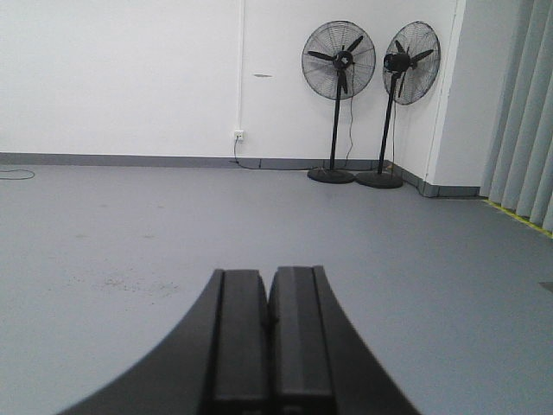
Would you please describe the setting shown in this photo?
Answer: It is a mostly empty indoor room with two black fans standing near a corner.
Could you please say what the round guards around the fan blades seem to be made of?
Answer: The guards seem to be made of thin metal wire.
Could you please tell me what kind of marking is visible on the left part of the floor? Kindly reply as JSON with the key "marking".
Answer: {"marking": "faint dark scuffs or smudges"}
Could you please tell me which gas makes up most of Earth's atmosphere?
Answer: Nitrogen
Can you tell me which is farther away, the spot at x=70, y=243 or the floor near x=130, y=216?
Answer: The floor near x=130, y=216.
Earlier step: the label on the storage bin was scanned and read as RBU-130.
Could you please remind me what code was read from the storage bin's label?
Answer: The code read from the storage bin's label was RBU-130.
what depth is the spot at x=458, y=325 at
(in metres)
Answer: 1.68 m.
